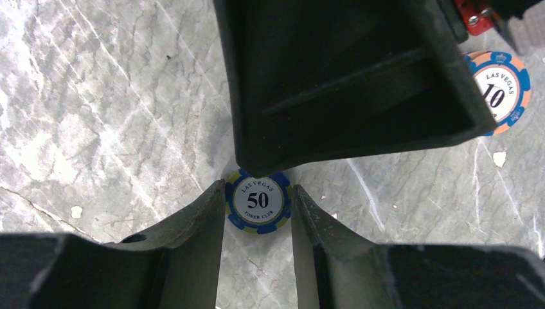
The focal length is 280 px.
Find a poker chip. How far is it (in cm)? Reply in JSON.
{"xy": [498, 70], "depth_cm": 13.1}
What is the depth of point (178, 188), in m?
0.152
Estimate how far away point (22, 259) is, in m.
0.032
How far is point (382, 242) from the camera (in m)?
0.168
